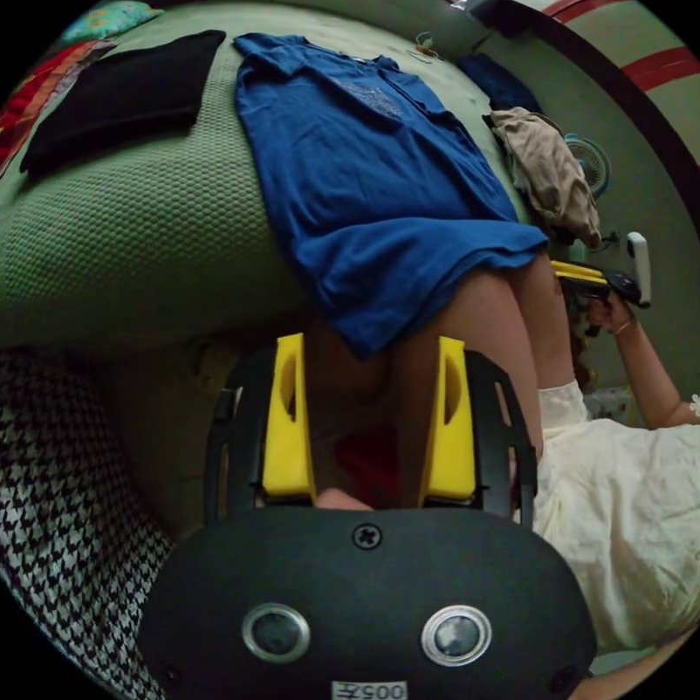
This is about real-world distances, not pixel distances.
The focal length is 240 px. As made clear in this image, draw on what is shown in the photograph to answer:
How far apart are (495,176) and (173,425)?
3.621 ft

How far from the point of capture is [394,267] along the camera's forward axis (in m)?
0.25

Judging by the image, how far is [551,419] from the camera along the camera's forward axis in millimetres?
353

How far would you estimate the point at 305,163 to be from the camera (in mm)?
266

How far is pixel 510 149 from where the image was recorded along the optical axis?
454 millimetres

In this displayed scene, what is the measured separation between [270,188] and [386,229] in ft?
0.48

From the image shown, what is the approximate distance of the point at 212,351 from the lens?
613 millimetres

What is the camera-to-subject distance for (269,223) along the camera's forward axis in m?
0.26

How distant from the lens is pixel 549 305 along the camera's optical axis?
30.9 cm

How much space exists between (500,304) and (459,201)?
0.27m

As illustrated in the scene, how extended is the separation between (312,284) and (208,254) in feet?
0.42

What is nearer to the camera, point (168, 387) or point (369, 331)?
point (369, 331)

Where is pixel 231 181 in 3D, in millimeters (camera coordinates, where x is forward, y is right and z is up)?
(228, -142, 194)

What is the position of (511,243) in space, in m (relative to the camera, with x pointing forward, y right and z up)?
(0.252, 0.205, 0.138)

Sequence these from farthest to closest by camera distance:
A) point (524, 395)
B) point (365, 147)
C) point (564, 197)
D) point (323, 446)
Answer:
point (323, 446) → point (564, 197) → point (365, 147) → point (524, 395)

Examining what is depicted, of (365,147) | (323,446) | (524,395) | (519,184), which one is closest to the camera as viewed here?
(524,395)

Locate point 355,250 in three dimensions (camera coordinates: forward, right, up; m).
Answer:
(0.263, 0.005, 0.112)

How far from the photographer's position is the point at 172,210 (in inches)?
7.83

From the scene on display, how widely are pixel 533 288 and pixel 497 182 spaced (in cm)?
37.1

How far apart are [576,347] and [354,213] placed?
5.639 ft

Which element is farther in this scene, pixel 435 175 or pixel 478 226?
pixel 435 175

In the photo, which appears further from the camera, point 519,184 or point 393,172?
point 519,184

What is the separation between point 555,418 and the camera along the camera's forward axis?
0.35 metres
